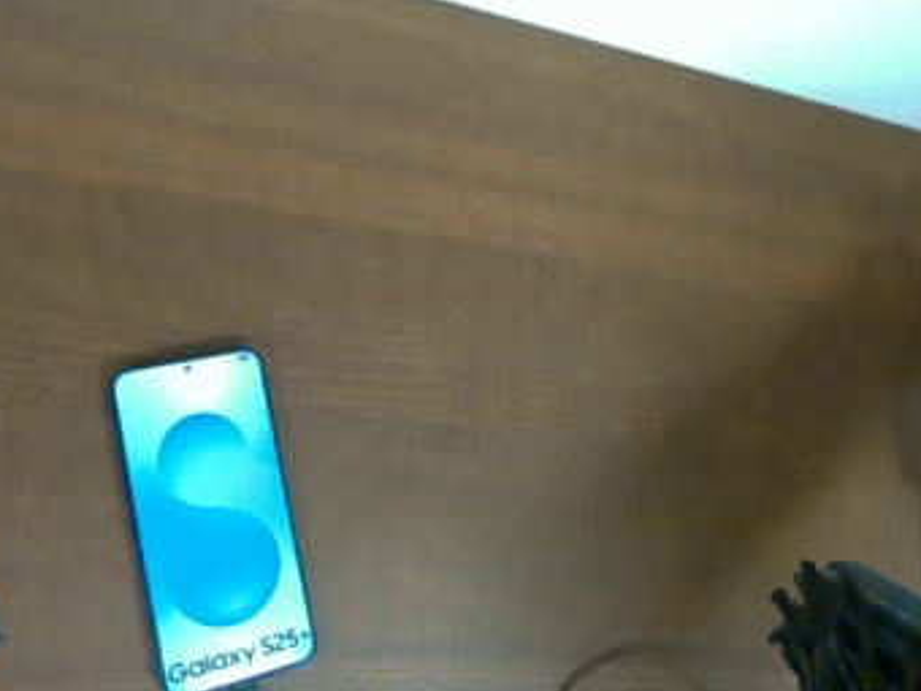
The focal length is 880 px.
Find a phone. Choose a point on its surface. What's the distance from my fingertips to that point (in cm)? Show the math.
Where the fingertips would meet: pixel (398, 603), depth ≈ 9.5 cm
Phone: pixel (215, 524), depth ≈ 42.9 cm
Forward = object depth − fingertip depth = 42.9 − 9.5 = 33.4 cm
Right of the fingertips ≈ -9.3 cm
Down from the fingertips ≈ 7.9 cm
Straight-line distance = √(forward² + right² + down²) = √(33.4² + (-9.3)² + 7.9²) = 35.6 cm
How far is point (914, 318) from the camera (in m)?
0.654
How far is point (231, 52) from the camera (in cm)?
48.3
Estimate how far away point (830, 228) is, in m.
0.636
